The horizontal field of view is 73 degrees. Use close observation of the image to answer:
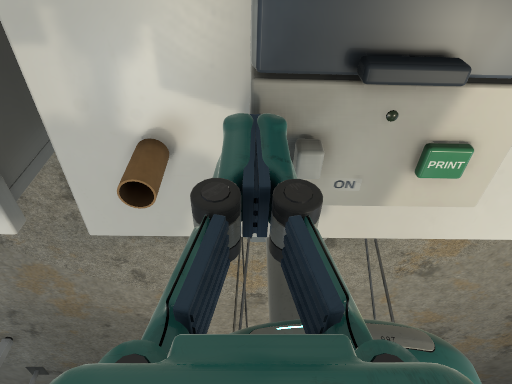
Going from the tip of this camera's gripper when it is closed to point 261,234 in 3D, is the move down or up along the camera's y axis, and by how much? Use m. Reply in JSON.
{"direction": "down", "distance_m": 0.028}

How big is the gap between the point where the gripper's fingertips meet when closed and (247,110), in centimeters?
13.3

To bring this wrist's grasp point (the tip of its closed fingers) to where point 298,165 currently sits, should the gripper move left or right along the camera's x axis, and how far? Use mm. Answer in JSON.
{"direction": "right", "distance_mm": 19}

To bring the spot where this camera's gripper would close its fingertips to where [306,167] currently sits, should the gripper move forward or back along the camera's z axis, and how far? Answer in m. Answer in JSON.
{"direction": "forward", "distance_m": 0.020}

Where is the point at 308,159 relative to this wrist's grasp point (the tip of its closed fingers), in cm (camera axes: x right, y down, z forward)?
(2.4, -0.1, 1.7)

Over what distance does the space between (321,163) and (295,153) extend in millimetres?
13

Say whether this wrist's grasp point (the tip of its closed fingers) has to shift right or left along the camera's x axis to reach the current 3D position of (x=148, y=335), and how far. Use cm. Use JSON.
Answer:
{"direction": "left", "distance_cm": 2.4}

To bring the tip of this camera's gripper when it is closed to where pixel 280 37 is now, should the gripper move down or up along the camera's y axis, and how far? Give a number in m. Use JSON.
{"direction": "up", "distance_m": 0.045}

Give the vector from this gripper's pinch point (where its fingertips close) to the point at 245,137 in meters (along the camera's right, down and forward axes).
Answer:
(-0.003, -0.006, -0.012)

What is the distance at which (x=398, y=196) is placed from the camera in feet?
0.601

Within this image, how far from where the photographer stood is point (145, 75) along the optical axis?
242 millimetres

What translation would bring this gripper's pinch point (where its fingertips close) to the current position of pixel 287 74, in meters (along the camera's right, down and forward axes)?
(0.014, -0.036, 0.010)

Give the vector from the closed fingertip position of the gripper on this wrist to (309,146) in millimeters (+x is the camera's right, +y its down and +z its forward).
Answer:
(24, -7, 18)

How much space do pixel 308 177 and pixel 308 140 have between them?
0.017m

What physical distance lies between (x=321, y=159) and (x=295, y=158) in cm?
1.2

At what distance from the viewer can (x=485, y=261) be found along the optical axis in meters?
1.694

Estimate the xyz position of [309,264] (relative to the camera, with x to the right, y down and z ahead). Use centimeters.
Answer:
(1.3, 1.8, 8.5)

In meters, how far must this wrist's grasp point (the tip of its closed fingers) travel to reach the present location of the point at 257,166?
0.022

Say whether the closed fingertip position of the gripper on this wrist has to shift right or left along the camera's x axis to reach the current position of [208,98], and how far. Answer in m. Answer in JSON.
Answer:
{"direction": "left", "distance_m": 0.034}

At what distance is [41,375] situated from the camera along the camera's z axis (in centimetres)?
249.3
